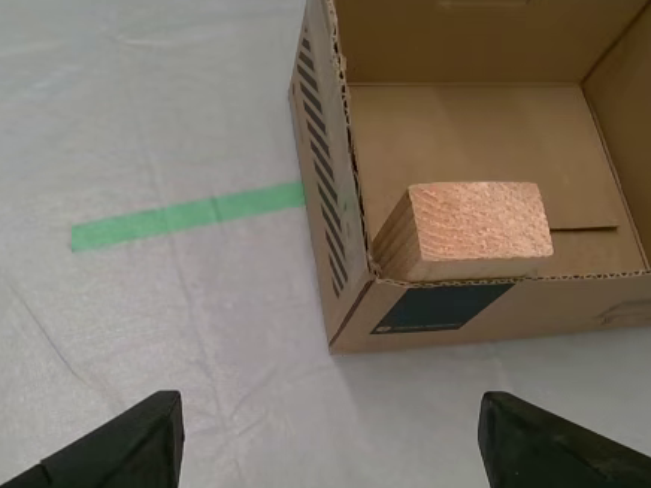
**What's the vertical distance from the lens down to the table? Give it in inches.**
13.1

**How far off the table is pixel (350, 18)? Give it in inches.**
2.6

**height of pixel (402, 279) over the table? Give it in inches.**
4.1

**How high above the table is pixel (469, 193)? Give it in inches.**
5.0

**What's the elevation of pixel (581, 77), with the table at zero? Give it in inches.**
0.7

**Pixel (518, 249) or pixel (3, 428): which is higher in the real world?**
pixel (518, 249)

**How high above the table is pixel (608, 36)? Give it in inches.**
2.2

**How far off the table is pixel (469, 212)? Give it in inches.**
5.0

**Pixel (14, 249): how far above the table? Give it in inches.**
0.0

